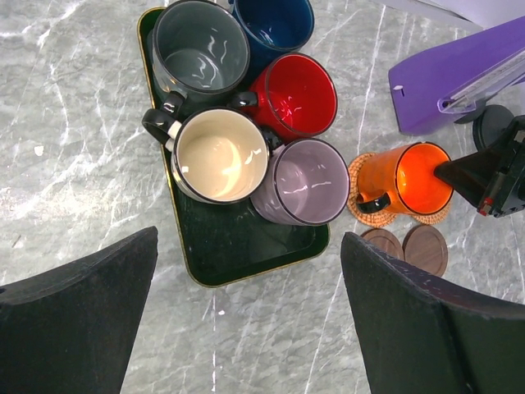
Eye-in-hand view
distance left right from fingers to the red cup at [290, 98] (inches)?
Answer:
1.5 in right
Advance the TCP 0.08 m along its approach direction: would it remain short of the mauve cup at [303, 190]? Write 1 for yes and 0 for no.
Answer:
1
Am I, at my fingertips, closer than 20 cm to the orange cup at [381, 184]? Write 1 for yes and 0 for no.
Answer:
0
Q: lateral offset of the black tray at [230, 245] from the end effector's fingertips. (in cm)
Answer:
3.2 cm left
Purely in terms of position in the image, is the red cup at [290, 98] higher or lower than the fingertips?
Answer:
higher
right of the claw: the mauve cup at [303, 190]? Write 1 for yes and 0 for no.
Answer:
1
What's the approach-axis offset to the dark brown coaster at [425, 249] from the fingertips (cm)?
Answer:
17.1 cm
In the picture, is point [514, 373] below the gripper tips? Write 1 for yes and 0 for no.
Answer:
1
